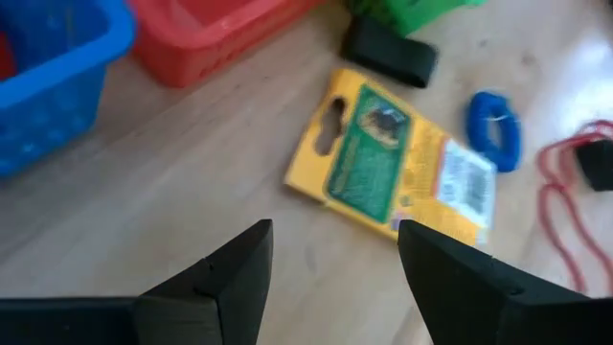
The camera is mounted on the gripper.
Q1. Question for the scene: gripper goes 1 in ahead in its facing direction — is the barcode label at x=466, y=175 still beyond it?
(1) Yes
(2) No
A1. (1)

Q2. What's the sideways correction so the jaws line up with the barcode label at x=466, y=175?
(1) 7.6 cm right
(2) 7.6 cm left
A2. (1)

